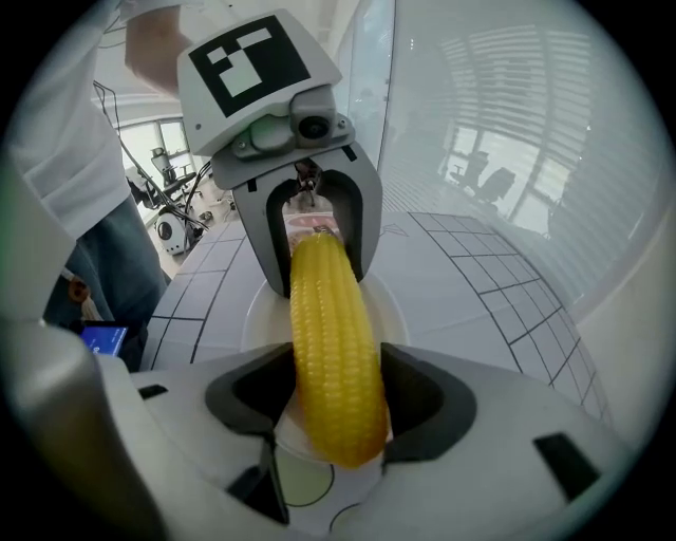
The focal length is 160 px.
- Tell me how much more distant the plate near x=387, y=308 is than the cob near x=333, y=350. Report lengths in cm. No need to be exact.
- approx. 6 cm
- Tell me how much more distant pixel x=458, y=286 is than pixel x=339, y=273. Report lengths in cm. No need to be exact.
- approx. 5 cm
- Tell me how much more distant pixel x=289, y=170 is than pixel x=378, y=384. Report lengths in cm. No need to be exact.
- approx. 3 cm
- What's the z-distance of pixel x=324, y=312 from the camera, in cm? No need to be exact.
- approx. 9 cm
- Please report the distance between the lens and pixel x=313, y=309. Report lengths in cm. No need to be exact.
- approx. 9 cm
